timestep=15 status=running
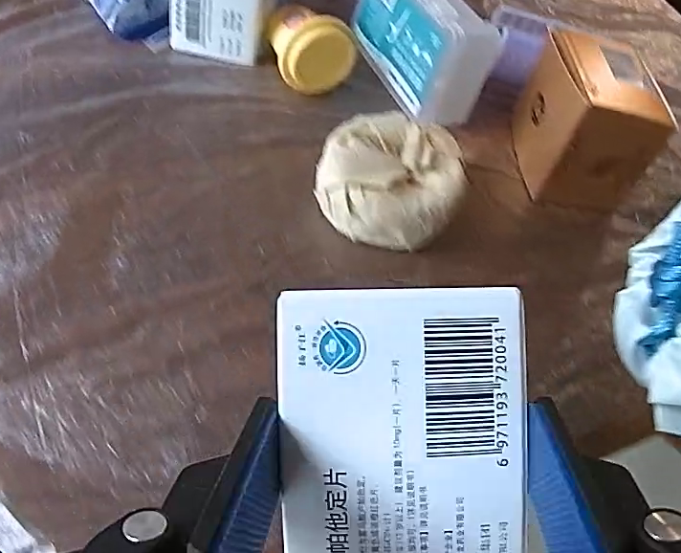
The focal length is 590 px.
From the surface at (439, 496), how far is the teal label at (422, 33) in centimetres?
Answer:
18.8 cm
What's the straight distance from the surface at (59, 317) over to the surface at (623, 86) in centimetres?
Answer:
22.4 cm
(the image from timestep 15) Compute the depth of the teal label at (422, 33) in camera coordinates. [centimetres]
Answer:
22.9 cm
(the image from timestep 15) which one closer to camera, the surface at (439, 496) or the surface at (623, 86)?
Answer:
the surface at (439, 496)
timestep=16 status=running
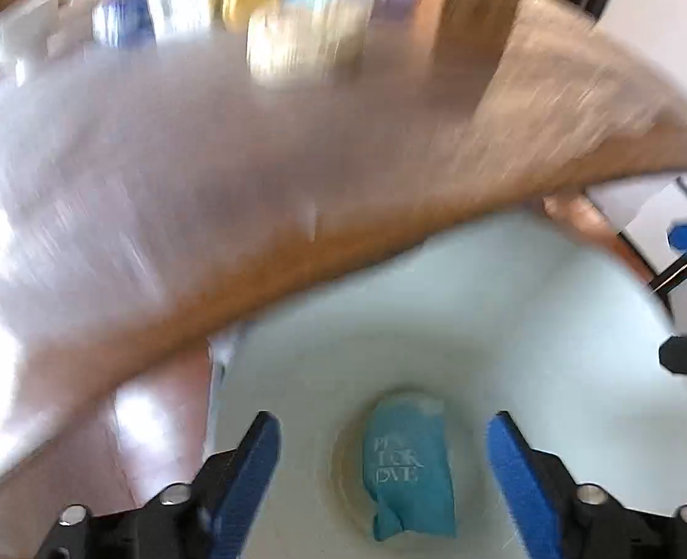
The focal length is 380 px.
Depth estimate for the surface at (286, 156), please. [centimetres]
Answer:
12.5 cm
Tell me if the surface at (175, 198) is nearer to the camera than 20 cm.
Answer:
yes
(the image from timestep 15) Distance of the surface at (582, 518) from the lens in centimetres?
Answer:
7.8 cm
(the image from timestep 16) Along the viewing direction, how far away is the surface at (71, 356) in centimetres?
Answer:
8.7 cm
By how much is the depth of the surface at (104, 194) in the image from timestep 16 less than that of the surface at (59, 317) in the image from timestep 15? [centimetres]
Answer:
5.9 cm
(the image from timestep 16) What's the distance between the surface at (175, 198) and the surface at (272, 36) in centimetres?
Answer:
8.5 cm
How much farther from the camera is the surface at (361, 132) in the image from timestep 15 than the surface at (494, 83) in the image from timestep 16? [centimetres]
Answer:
5.7 cm
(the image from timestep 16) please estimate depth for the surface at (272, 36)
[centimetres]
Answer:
13.9 cm
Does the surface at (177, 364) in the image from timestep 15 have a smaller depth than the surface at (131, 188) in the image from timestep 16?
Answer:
no
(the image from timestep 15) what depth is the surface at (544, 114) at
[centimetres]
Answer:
22.7 cm
